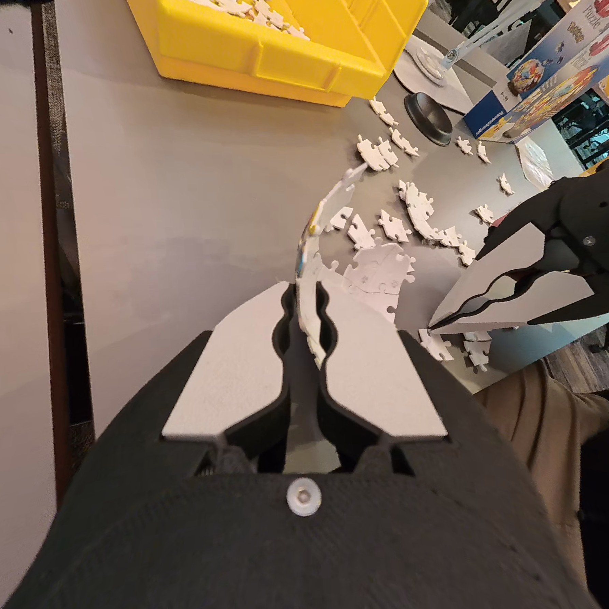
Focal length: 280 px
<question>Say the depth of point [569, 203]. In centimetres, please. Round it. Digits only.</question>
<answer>18</answer>
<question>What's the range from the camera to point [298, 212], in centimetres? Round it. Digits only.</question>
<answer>22</answer>
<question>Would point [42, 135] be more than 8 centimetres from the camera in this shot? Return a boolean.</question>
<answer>true</answer>
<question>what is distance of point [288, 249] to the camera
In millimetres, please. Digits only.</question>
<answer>199</answer>
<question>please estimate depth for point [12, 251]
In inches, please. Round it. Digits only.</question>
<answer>5</answer>
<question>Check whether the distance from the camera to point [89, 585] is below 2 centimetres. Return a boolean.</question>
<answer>false</answer>
